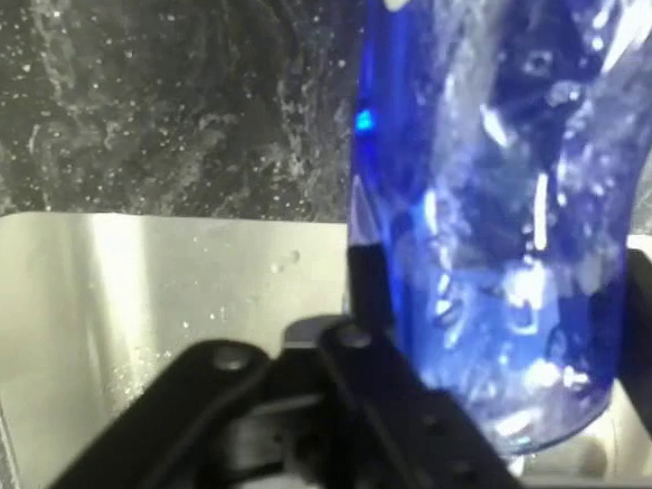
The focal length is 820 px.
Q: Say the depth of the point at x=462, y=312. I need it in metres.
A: roughly 0.149 metres
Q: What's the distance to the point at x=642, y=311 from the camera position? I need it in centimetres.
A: roughly 14.6 centimetres
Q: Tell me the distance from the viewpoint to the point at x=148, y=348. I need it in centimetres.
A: roughly 35.4 centimetres
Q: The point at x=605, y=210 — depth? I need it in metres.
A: roughly 0.148 metres
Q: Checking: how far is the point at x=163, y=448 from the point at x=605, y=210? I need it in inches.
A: roughly 3.5 inches
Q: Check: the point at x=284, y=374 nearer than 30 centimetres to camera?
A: yes
